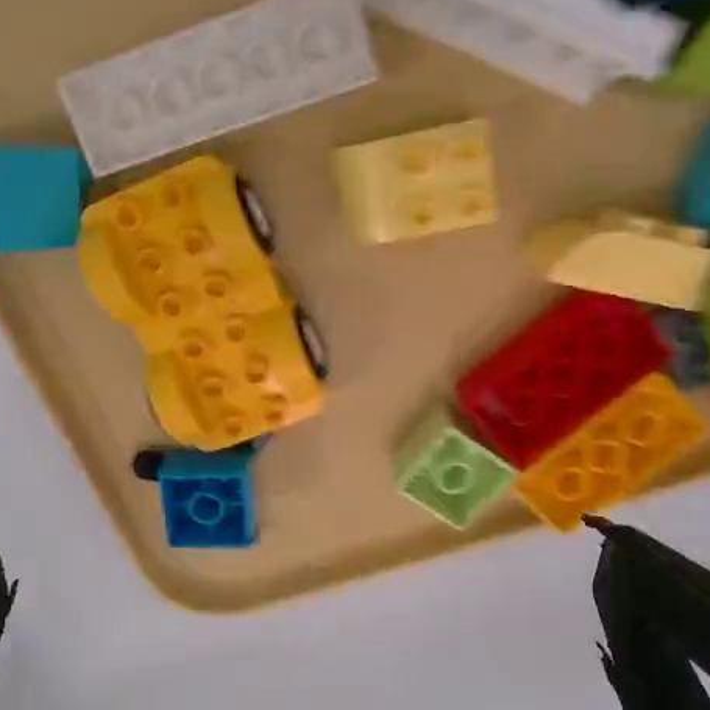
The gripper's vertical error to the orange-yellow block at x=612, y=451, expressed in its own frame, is 5.6cm down.
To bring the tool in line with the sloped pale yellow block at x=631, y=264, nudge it right.
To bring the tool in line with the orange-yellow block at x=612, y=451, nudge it right.
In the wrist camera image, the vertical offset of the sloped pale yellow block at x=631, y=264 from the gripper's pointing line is 1.3cm up.
